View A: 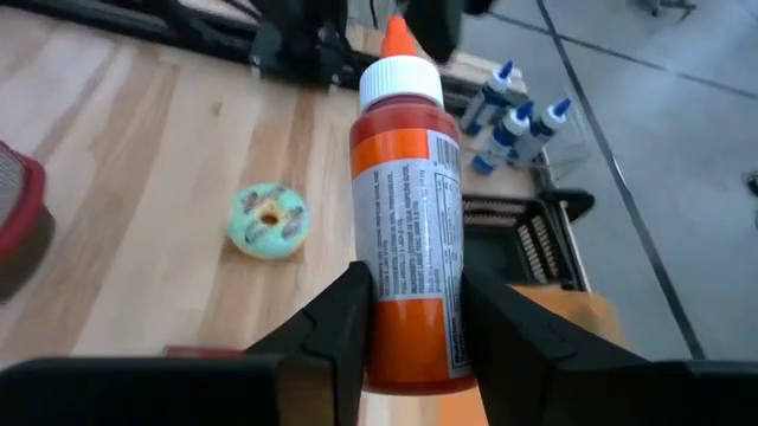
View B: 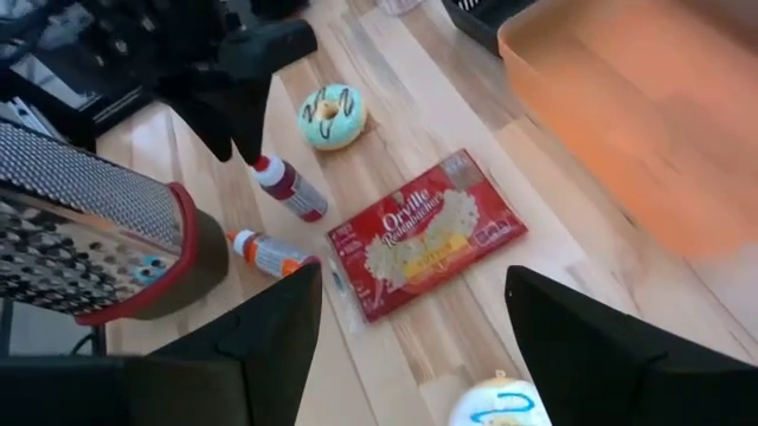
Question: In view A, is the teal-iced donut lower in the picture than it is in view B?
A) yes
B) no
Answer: A)

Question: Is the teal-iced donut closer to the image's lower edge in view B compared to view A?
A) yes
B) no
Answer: B)

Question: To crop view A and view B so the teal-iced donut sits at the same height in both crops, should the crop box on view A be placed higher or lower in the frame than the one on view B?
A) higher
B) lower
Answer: B)

